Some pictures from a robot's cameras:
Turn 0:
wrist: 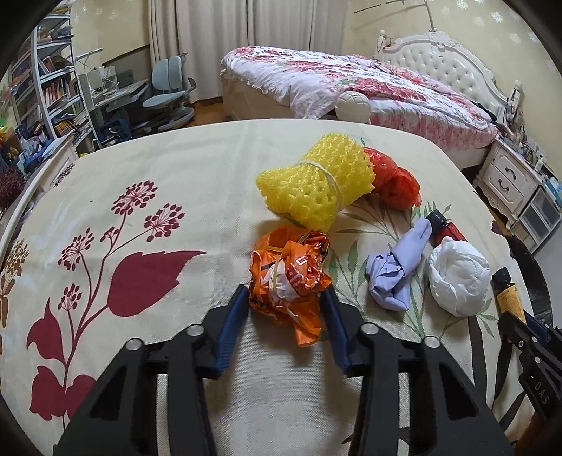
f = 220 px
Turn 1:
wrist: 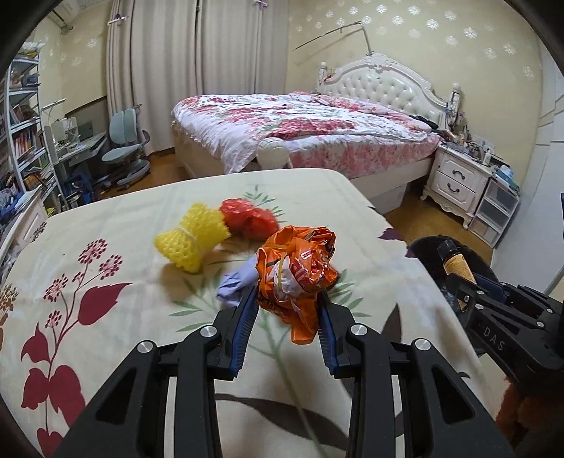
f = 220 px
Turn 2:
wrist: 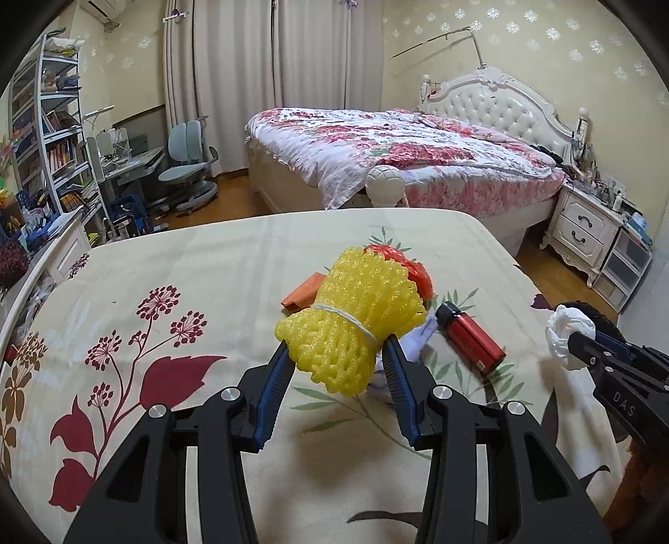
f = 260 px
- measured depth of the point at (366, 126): 115.0 cm
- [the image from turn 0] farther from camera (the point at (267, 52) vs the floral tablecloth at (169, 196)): the point at (267, 52)
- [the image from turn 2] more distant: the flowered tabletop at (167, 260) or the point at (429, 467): the flowered tabletop at (167, 260)
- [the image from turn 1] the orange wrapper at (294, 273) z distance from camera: 9.5 cm
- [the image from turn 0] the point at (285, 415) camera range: 8.4 cm
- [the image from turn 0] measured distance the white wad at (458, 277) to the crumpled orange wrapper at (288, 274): 11.2 cm
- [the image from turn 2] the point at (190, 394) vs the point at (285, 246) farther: the point at (285, 246)
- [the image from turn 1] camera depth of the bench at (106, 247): 24.2 cm
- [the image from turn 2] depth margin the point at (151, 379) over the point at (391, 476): 4.5 cm
